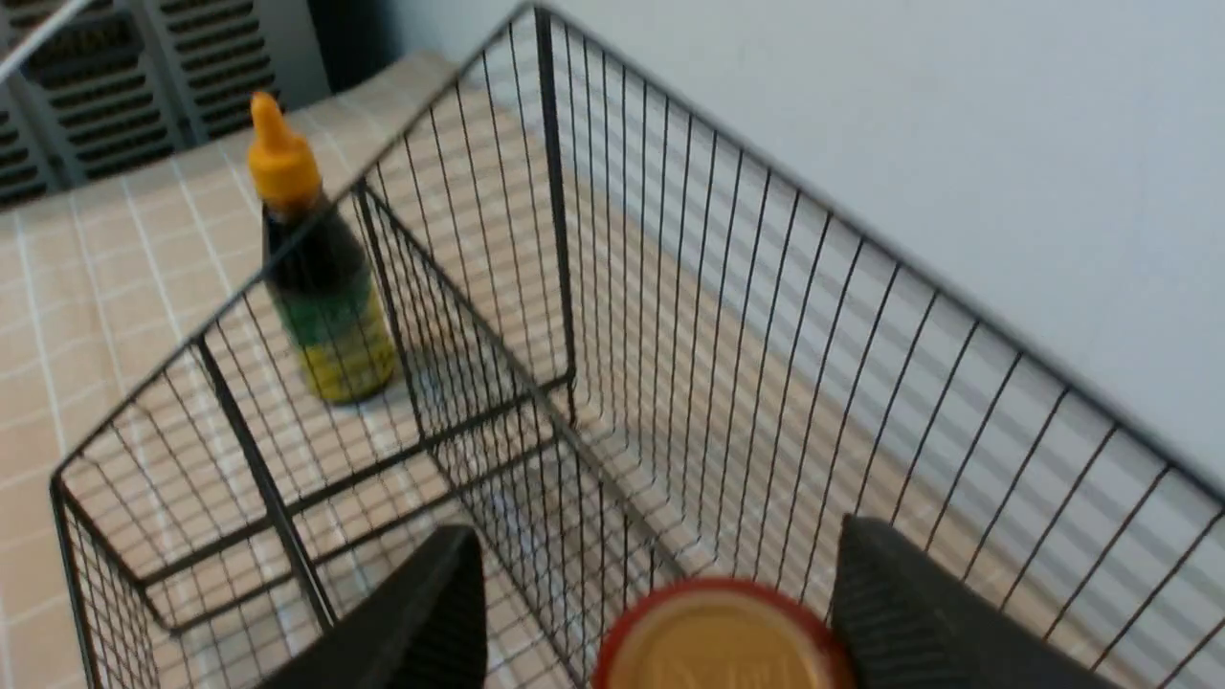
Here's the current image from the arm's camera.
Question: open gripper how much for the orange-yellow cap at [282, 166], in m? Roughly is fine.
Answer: 0.03 m.

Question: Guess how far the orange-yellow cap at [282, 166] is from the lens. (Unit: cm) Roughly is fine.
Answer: 45 cm.

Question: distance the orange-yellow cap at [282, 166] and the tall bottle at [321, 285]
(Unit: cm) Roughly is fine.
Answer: 7 cm.

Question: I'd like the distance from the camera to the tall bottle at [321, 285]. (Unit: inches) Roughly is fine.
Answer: 19 in.

